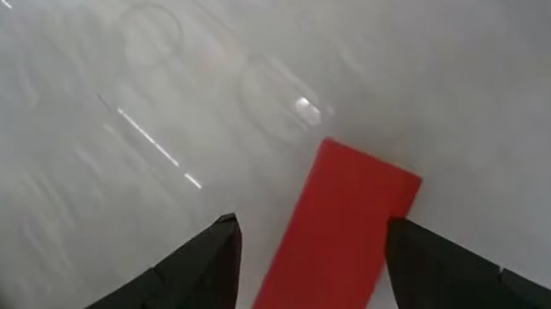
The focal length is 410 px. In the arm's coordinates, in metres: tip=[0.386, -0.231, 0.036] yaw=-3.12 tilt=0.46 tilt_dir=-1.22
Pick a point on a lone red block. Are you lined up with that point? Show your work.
Lone red block: pixel (333, 244)
Where the gripper would land: (317, 230)
Error right in the picture ≈ 0.004 m
Error up in the picture ≈ -0.004 m
Picture right, in the arm's axes = (cos(yaw), sin(yaw)) = (cos(-3.12), sin(-3.12)) = (-1.000, -0.022)
Picture up, in the arm's axes = (-sin(yaw), cos(yaw)) = (0.022, -1.000)
Move = error right × picture right + error up × picture up = 0.004 × (-1.000, -0.022) + (-0.004) × (0.022, -1.000) = (-0.004, 0.004) m
New position = tip + move = (0.386, -0.231) + (-0.004, 0.004) = (0.382, -0.227) m
Length of the move = √((-0.004)² + 0.004²) = 0.006 m
Lined up (within 0.02 m)? 0.006 < 0.02, so yes
